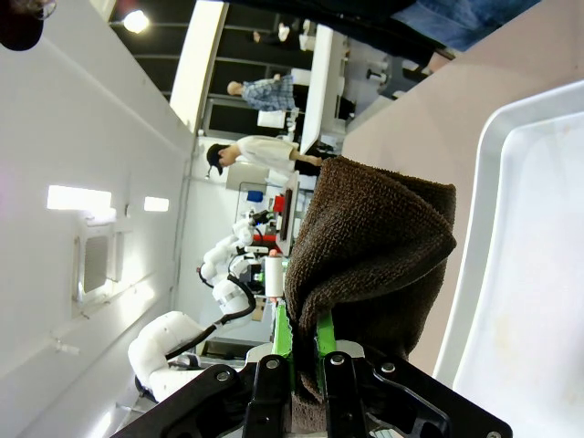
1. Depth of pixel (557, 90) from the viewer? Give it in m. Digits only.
0.20
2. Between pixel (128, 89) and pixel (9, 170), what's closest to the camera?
pixel (9, 170)
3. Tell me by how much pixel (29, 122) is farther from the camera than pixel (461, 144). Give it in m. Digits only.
1.14
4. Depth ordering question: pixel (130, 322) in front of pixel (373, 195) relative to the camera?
no
